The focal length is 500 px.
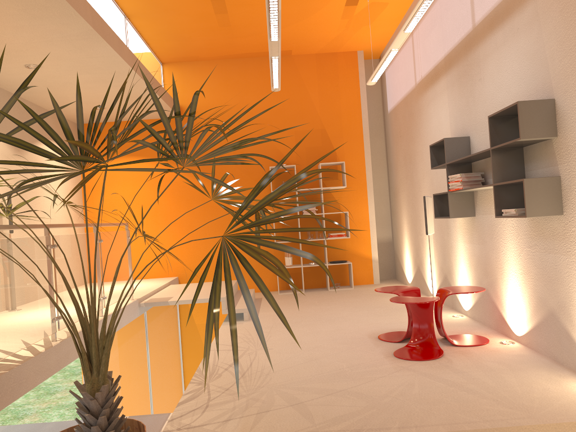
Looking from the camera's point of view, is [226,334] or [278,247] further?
[226,334]

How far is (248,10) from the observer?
6358 millimetres

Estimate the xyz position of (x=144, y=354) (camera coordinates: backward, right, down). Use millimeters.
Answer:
(-6099, -1750, 1688)

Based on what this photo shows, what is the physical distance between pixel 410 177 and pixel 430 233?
168cm

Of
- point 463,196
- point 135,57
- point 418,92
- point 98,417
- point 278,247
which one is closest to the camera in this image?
point 278,247

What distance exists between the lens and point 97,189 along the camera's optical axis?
8133mm

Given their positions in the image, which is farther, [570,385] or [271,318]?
[271,318]

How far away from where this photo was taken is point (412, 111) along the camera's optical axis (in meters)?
6.84

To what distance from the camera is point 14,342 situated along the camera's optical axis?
3.20 metres

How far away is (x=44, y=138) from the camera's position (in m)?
1.96

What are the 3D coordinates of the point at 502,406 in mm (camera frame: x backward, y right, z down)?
(-2863, 1232, 1093)

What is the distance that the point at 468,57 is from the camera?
477 cm

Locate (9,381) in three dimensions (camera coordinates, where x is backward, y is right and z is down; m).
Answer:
(-3.06, -1.70, 1.01)

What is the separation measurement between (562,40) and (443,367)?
7.78 ft

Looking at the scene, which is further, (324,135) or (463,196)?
(324,135)

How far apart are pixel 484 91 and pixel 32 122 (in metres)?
3.73

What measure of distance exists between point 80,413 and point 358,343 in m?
2.46

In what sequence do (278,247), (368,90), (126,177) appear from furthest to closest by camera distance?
1. (368,90)
2. (126,177)
3. (278,247)

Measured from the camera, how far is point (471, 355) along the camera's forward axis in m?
3.89

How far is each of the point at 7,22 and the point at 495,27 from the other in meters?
4.06

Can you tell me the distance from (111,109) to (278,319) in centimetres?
413

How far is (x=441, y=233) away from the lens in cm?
594

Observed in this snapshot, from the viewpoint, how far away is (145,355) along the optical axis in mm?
6118
